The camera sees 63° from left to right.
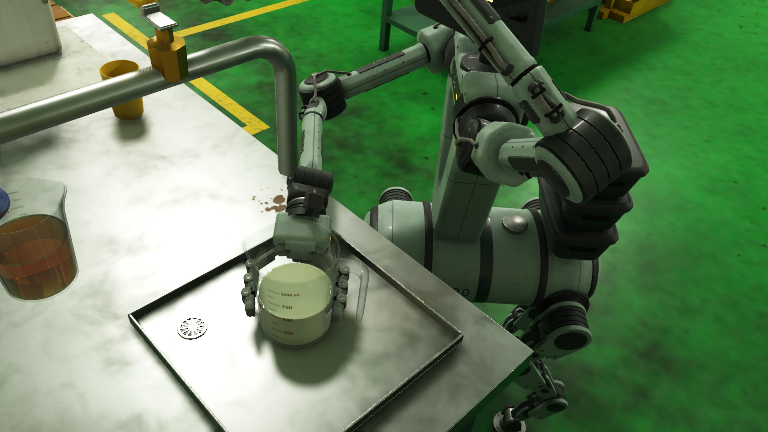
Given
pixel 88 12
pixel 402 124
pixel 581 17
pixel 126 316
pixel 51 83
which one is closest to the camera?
pixel 126 316

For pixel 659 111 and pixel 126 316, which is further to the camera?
pixel 659 111

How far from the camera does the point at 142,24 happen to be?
11.283ft

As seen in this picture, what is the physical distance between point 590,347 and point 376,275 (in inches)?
49.40

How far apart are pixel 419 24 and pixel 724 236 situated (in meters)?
1.759

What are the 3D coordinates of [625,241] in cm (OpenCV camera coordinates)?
(92.6, 9.8, 240.8)

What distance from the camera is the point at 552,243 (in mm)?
1368

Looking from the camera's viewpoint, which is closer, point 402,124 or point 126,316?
point 126,316

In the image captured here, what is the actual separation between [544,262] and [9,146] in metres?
1.108

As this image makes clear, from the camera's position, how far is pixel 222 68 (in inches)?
21.98

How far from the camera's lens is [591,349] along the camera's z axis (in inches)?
78.88

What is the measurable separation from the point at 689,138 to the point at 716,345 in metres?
1.293

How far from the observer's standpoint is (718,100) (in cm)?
331.3

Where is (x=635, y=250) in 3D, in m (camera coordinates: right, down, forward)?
(0.951, 0.130, 2.374)

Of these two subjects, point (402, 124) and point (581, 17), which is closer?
point (402, 124)

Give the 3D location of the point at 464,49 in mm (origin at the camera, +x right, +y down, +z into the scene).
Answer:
(156, -322, 1217)

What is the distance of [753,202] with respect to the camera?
2.662 meters

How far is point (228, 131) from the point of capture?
1273 mm

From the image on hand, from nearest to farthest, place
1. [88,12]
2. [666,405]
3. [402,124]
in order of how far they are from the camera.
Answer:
[666,405] < [402,124] < [88,12]

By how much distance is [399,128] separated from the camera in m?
2.871

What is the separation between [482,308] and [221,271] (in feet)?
4.199

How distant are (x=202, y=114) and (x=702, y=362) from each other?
169.6cm

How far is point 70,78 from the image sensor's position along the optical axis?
1348 millimetres
